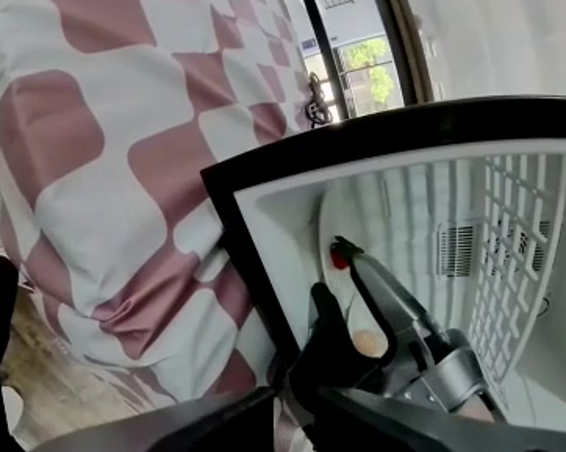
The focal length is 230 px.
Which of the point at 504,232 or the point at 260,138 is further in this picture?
the point at 260,138

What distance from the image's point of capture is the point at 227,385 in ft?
0.570

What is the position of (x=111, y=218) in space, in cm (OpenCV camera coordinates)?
(-10.2, -0.8, 12.8)

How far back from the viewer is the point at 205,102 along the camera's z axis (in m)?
0.219

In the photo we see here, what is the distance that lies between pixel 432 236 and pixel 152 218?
0.350 m

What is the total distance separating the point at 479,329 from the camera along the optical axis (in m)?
0.263

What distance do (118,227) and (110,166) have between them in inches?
1.52

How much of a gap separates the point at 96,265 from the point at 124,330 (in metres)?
0.043

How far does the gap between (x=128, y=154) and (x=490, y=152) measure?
208 mm

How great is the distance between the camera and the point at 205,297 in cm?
17.5

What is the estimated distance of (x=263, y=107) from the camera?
0.314m

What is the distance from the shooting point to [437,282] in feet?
1.104

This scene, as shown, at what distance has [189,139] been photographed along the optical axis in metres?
0.196

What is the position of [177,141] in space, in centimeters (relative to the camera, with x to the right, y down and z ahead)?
(-8.4, -7.0, 18.4)

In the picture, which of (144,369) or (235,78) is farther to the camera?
(235,78)

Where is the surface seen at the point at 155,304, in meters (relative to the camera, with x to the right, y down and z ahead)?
(-0.082, 0.047, 0.136)

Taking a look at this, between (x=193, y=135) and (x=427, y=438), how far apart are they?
24.1 centimetres

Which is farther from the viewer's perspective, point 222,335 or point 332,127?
point 222,335

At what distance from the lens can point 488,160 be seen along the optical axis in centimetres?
21.5

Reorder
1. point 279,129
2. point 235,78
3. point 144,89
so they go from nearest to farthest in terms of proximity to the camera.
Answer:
1. point 144,89
2. point 235,78
3. point 279,129

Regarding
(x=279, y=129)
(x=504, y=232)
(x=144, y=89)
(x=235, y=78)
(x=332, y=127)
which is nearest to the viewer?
(x=332, y=127)

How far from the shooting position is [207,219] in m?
0.189

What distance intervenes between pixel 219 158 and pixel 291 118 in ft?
0.710
